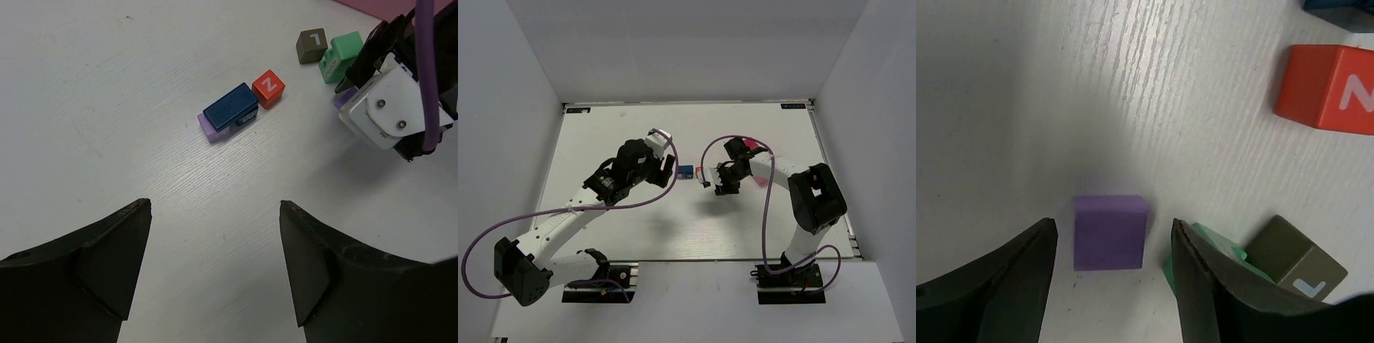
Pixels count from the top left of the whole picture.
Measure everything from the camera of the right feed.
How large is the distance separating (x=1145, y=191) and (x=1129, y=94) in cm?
4.3

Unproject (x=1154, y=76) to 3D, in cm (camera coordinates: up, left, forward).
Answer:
(3.8, -0.4, 15.0)

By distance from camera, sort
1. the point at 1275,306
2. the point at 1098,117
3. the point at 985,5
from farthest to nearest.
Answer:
1. the point at 1098,117
2. the point at 985,5
3. the point at 1275,306

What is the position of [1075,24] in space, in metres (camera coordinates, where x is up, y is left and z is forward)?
(0.054, 0.026, 0.137)

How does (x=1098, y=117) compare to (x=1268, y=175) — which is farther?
(x=1268, y=175)

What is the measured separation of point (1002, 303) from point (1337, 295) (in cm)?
19.7

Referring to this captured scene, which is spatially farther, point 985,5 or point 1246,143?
point 1246,143

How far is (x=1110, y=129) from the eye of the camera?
15.3 cm

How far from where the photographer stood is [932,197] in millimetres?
145

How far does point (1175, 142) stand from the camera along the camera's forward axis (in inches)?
6.33

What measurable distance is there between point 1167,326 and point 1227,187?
8.1 cm

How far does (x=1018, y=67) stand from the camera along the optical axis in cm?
13.7

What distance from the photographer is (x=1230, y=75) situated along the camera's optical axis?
0.157 metres

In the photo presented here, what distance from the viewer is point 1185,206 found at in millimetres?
172

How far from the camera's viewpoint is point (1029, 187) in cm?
15.3

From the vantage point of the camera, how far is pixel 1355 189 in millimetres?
191
